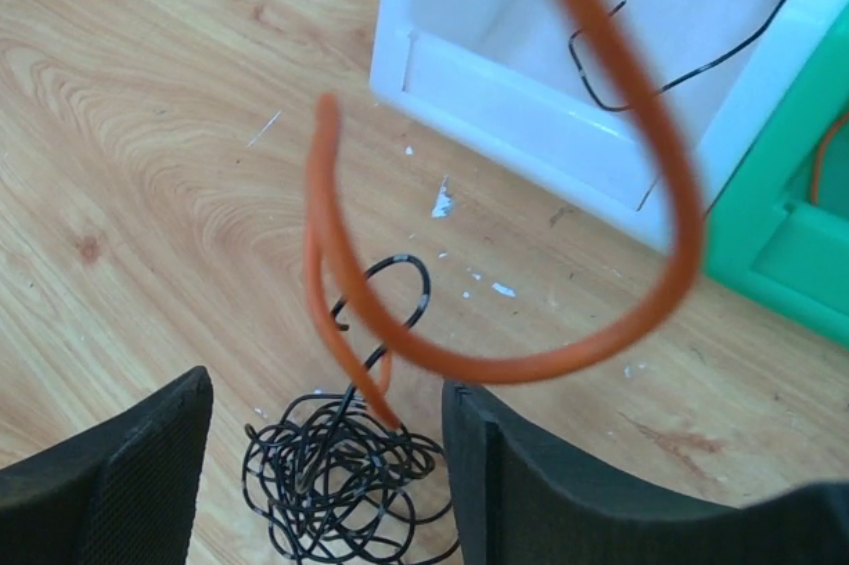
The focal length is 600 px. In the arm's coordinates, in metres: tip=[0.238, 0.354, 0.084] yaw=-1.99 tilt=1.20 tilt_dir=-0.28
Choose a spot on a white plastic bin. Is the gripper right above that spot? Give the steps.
White plastic bin: pixel (472, 71)
Spot straight below the gripper: (404, 418)
Offset right in the picture: about 0.039 m
Offset up in the picture: about 0.103 m
Picture right, in the arm's axes = (cos(yaw), sin(yaw)) = (cos(-1.99), sin(-1.99)) = (-0.407, -0.913)
Picture up, in the arm's axes = (-sin(yaw), cos(yaw)) = (0.913, -0.407)
Move = offset right * picture right + offset up * picture up = 0.039 * (-0.407, -0.913) + 0.103 * (0.913, -0.407) = (0.078, -0.078) m
Target = tip + move = (0.238, 0.354) + (0.078, -0.078) = (0.316, 0.276) m
Distance to move = sqrt(0.078^2 + (-0.078)^2) = 0.110 m
Lined up (within 0.02 m)? 0.110 >= 0.02, so no
